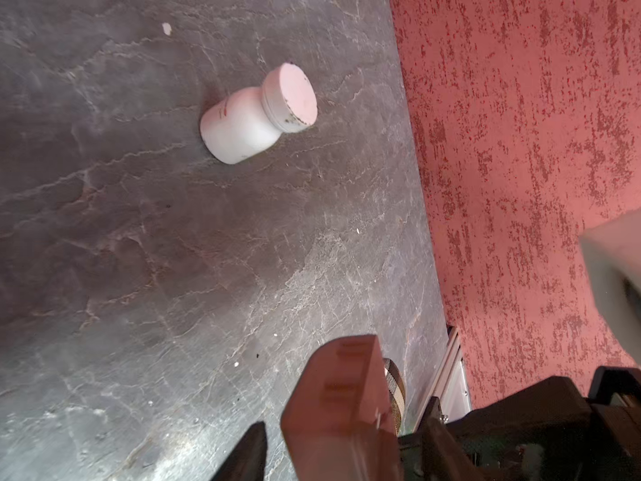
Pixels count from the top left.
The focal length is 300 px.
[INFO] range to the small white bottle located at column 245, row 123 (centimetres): 18
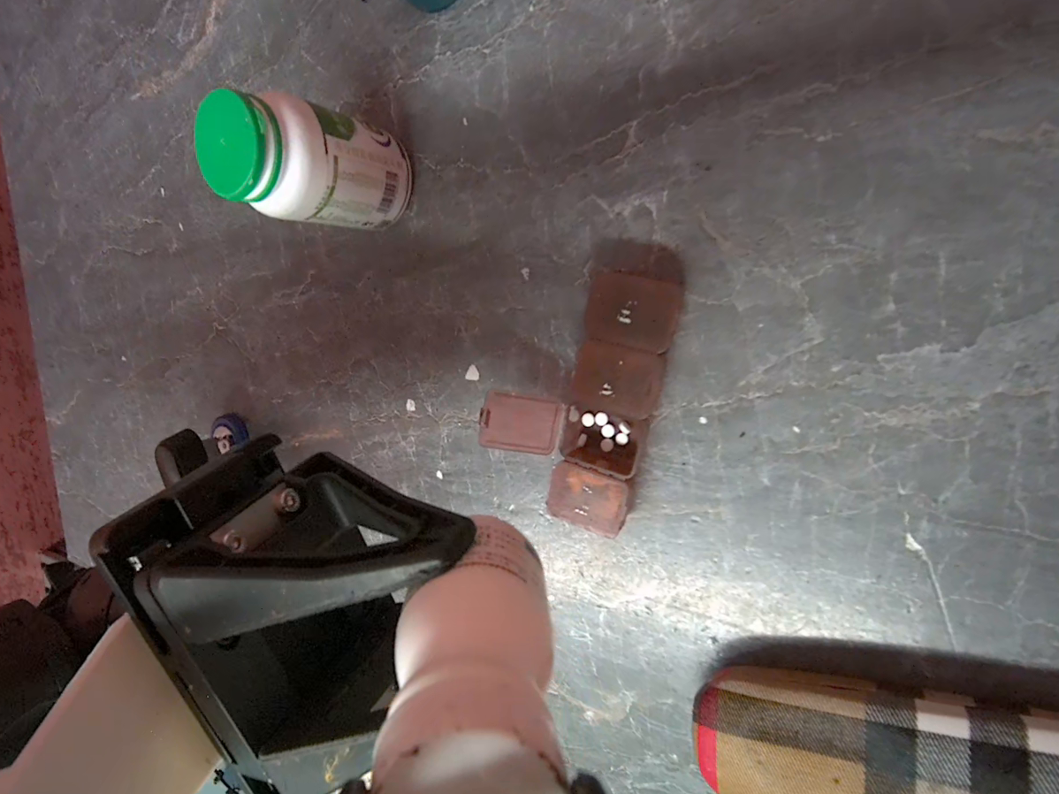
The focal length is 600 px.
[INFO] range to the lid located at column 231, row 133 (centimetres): 25
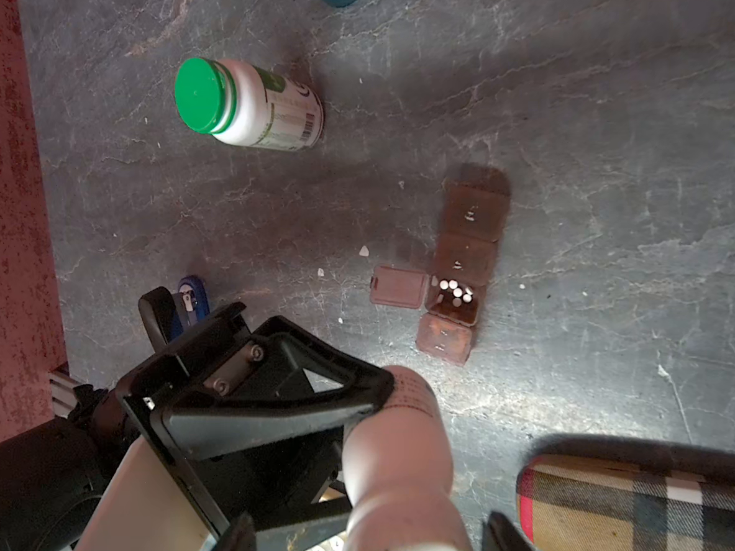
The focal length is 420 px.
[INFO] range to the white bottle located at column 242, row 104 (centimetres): 27
